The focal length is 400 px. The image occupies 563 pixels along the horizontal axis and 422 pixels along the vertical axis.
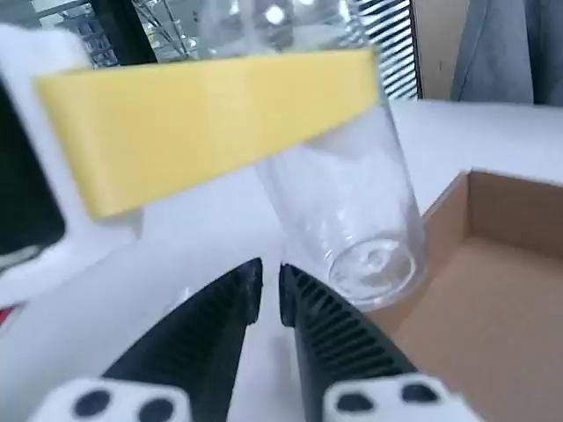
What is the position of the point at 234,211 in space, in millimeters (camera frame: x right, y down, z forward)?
(-46, 7, 428)

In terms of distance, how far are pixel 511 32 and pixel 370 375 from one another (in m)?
0.421

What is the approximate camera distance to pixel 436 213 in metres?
0.252

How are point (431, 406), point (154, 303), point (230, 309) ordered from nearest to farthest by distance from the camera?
point (431, 406)
point (230, 309)
point (154, 303)

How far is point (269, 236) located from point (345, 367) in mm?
288

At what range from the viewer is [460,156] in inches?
16.27

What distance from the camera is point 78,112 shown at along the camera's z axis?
0.062 meters

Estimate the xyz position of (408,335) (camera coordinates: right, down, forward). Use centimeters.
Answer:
(8.1, 8.1, 24.9)

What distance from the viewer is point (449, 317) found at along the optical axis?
25.2cm

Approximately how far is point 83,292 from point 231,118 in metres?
0.354

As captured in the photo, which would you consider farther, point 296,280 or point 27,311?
point 27,311

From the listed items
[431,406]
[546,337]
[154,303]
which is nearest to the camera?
[431,406]

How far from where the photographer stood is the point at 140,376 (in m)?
0.079

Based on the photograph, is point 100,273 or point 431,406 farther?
point 100,273

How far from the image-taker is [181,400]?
2.82 inches

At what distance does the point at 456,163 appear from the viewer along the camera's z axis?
1.327 ft

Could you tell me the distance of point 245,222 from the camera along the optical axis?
404mm

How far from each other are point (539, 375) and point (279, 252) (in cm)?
20.2

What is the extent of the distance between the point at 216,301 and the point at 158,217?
37.1cm

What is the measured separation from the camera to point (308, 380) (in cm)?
9.1

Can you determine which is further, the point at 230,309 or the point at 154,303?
the point at 154,303

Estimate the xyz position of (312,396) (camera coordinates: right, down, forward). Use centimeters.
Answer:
(0.8, 4.1, 8.6)
